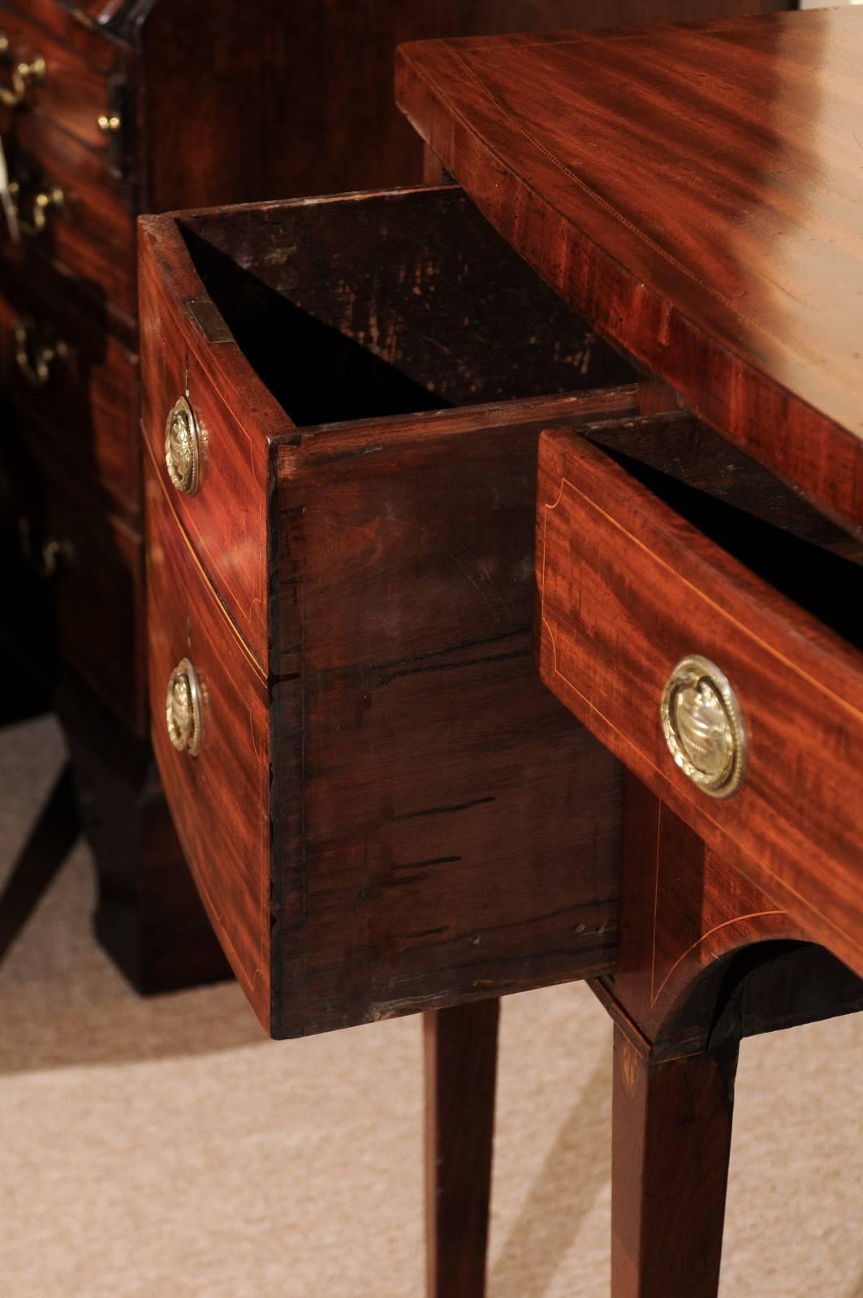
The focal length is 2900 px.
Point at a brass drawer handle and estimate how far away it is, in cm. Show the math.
Pixel: (705, 726)
Endpoints: (687, 657), (724, 797)
Size in pixels = sqrt((724 - 687)**2 + (797 - 657)**2) = 145 px
Real size ~ 6.0 cm
Distance from the camera = focal length * real size / size in pixels = 2900 * 6.0 / 145 = 120.0 cm
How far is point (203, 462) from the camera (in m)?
1.420
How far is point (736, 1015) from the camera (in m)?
1.456
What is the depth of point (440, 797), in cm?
140.5
